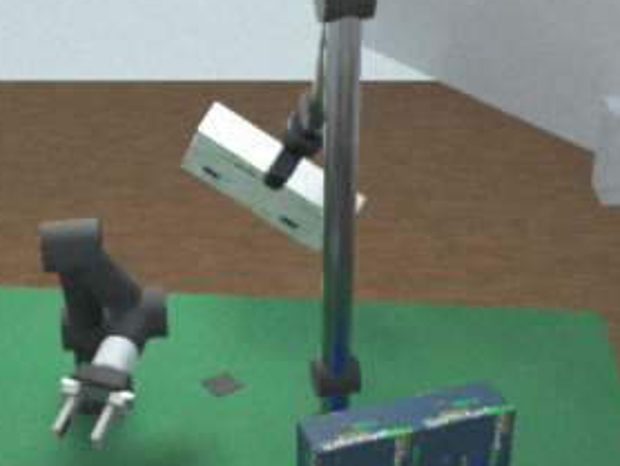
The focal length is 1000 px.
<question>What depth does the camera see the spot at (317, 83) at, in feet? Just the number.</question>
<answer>4.2</answer>
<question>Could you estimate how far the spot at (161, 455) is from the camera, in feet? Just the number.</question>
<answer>4.6</answer>
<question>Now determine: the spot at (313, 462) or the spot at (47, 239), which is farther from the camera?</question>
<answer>spot at (47, 239)</answer>
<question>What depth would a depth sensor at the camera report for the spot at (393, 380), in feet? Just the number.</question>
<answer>5.1</answer>
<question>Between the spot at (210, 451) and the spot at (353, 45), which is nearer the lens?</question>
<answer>spot at (353, 45)</answer>
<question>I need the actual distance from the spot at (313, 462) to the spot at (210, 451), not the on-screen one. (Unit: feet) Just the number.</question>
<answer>1.5</answer>
